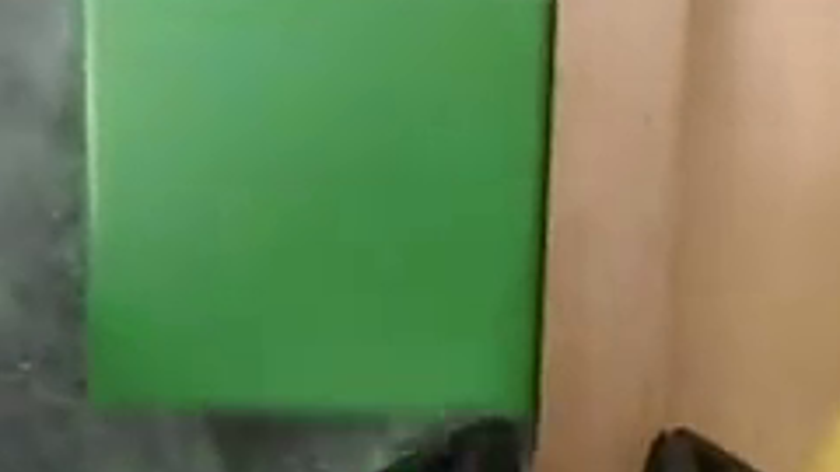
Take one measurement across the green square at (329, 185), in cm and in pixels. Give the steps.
Real size: about 3.5 cm
Endpoints: (89, 185), (540, 185)
Size in pixels = 540 - 89 = 451 px
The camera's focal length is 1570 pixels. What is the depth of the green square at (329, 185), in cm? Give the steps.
Depth = focal length * real size / size in pixels = 1570 * 3.5 / 451 = 12.2 cm
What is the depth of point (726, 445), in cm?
12.8
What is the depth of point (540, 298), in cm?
12.3
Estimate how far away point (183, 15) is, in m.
0.118
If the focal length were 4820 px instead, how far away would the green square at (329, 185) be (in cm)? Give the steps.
Depth = focal length * real size / size in pixels = 4820 * 3.5 / 451 = 37.4 cm
